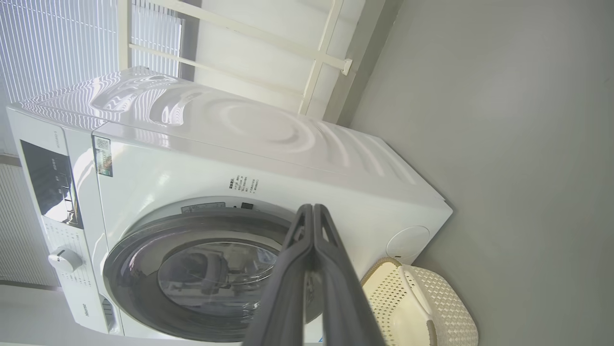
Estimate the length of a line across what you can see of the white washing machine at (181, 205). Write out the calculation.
Physical size: about 91.6 cm
Opposite edges: (48, 247), (384, 143)
Size in the image = sqrt((384 - 48)^2 + (247 - 143)^2) = 352 px
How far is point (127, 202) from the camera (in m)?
0.401
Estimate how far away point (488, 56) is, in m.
0.533
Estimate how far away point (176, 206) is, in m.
0.410
